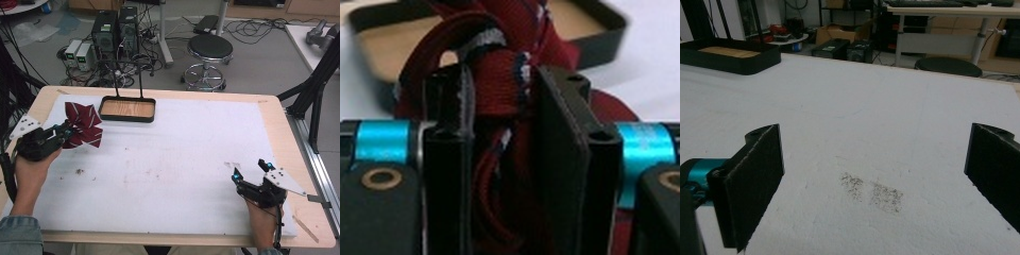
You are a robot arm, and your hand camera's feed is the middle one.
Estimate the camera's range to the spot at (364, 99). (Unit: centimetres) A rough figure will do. 30 cm
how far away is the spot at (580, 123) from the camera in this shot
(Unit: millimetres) 84 mm
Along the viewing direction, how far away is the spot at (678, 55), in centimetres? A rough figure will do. 39 cm
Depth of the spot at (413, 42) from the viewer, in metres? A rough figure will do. 0.34 m
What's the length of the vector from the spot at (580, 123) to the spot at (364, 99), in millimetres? 246 mm
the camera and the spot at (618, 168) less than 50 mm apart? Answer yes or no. No
